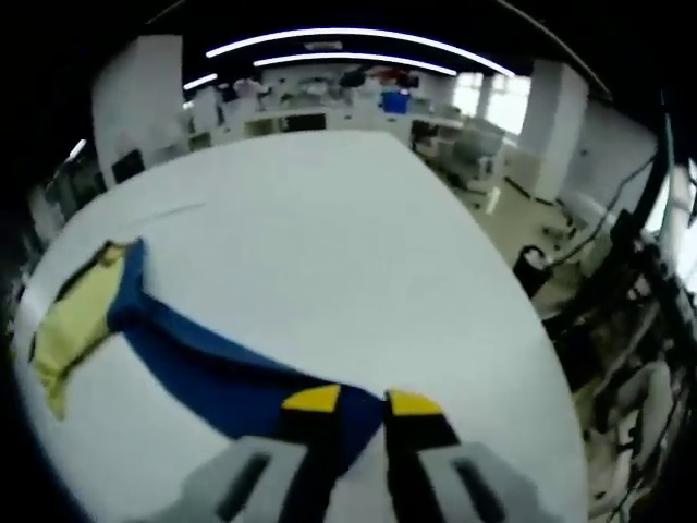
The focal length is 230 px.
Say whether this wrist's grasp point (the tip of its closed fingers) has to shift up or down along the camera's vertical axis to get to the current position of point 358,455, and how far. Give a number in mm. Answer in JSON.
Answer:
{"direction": "down", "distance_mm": 51}

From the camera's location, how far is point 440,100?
406.6 cm

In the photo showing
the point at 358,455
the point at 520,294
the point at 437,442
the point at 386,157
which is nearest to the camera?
the point at 437,442

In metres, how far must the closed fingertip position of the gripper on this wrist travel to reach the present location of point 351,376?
0.030

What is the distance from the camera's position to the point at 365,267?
22.7cm

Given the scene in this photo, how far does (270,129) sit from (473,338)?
299.0 centimetres

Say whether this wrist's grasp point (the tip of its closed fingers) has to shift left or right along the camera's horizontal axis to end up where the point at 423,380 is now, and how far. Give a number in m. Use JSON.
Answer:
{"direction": "right", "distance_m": 0.036}

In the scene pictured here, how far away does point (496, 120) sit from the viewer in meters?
3.381

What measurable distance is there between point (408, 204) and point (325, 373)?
0.894ft

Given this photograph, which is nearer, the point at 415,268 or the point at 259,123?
the point at 415,268

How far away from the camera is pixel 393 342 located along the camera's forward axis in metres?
0.171

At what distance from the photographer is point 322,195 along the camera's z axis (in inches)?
13.21

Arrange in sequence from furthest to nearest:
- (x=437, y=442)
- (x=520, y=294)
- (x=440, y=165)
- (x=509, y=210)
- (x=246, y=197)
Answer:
(x=509, y=210) > (x=440, y=165) > (x=246, y=197) > (x=520, y=294) > (x=437, y=442)

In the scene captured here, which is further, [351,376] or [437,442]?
[351,376]

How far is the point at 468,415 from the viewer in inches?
5.08

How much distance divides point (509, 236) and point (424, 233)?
6.742 ft

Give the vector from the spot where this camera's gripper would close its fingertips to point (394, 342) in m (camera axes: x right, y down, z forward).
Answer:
(0.018, -0.009, 0.044)

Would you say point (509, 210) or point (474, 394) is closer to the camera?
point (474, 394)

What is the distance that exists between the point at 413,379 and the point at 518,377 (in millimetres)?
97

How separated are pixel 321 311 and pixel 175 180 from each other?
652 mm

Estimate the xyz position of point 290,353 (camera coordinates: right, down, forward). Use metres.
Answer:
(-0.050, 0.053, 0.161)

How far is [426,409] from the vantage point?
8.6cm

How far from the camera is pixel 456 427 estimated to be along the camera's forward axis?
0.124 m

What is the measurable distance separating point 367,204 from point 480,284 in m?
0.194

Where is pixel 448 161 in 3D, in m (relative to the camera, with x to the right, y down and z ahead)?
(0.838, -1.120, 1.783)

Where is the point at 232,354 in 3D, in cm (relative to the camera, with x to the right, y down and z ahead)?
(-9.5, 5.4, 14.9)

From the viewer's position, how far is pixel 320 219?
28.6 centimetres
